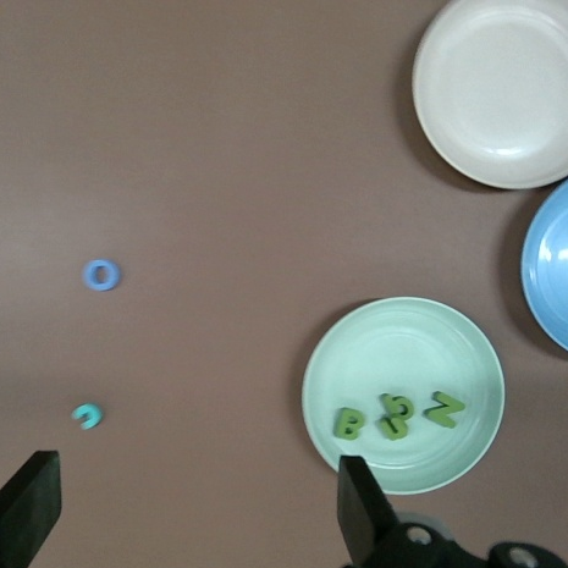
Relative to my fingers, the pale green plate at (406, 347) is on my right.
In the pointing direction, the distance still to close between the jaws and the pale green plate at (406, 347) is 31 centimetres.
